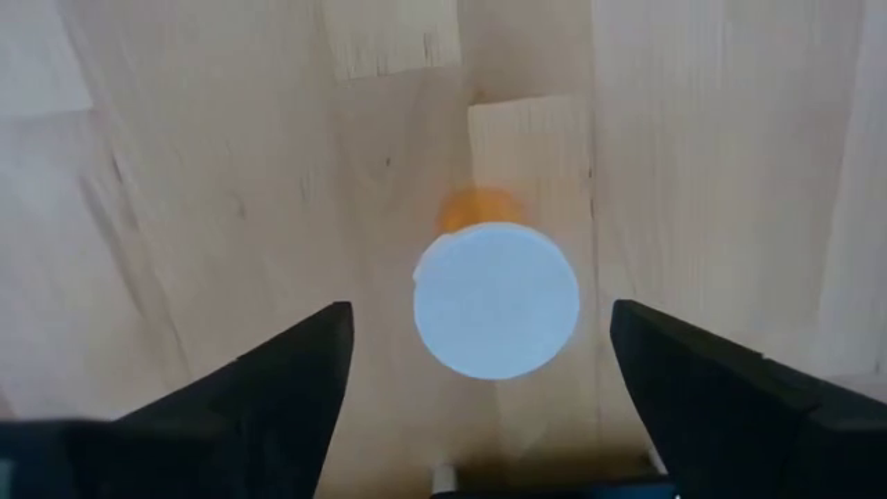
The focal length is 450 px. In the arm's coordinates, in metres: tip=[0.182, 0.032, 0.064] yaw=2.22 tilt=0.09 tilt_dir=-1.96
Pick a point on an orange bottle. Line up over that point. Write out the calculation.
Orange bottle: at (495, 300)
Going straight down, the gripper lands at: (483, 305)
Error right in the image: about 0.003 m
Error up in the image: about 0.002 m
Image right, in the arm's axes = (cos(yaw), sin(yaw)) = (cos(2.22), sin(2.22)) = (-0.605, 0.797)
Image up, in the arm's axes = (-sin(yaw), cos(yaw)) = (-0.797, -0.605)
Move = error right * image right + error up * image up = 0.003 * (-0.605, 0.797) + 0.002 * (-0.797, -0.605) = (-0.003, 0.001) m
Target = tip + move = (0.182, 0.032) + (-0.003, 0.001) = (0.179, 0.033) m
Distance to move = sqrt((-0.003)^2 + 0.001^2) = 0.003 m
Lined up already (within 0.02 m)? 0.003 < 0.02, so yes
